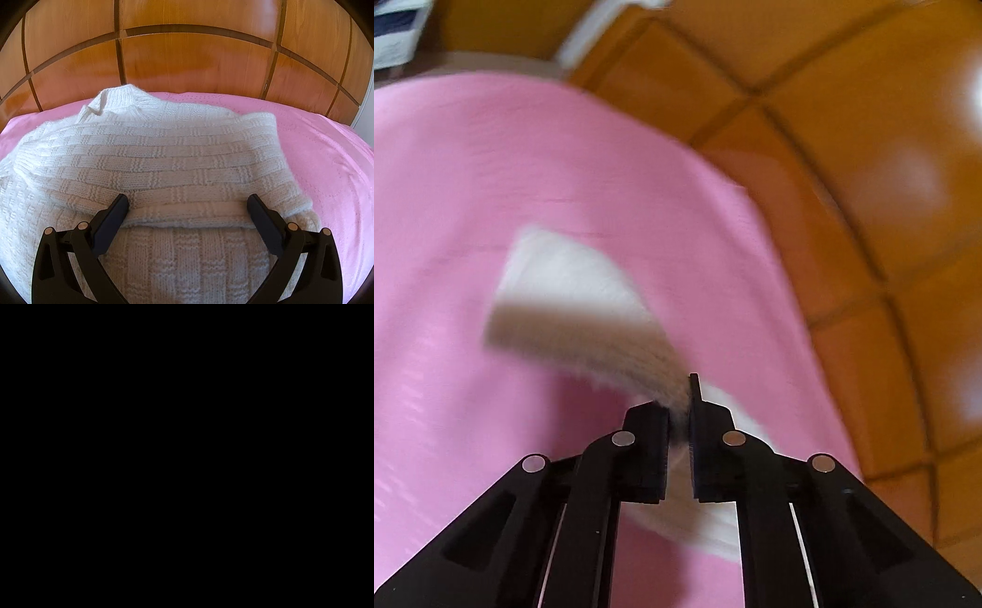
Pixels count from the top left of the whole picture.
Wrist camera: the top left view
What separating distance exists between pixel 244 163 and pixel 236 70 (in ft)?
0.888

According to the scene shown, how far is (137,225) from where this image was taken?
89 mm

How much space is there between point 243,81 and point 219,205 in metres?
0.326

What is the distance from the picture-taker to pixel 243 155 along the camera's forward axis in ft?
0.443

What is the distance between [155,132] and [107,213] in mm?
105

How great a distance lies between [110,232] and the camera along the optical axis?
7.2cm

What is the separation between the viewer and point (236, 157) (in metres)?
0.134

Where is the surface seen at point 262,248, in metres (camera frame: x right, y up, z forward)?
(0.054, -0.067, 0.075)

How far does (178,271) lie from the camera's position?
2.63 inches

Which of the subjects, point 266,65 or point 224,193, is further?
point 266,65

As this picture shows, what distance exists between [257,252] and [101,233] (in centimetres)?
10.2

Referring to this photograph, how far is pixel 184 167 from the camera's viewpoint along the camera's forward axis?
0.127m

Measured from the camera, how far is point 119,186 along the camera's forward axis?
0.364 ft

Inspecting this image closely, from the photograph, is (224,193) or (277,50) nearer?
(224,193)

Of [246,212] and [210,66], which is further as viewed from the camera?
[210,66]

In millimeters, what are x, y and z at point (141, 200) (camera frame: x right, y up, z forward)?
(-35, -36, 104)

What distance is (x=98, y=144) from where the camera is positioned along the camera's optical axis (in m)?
0.144

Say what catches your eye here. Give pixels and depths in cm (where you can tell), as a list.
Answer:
- glossy wooden headboard (187, 58): 27.0 cm
- pink bedspread (327, 163)
- white knitted sweater (149, 159): 13.2 cm
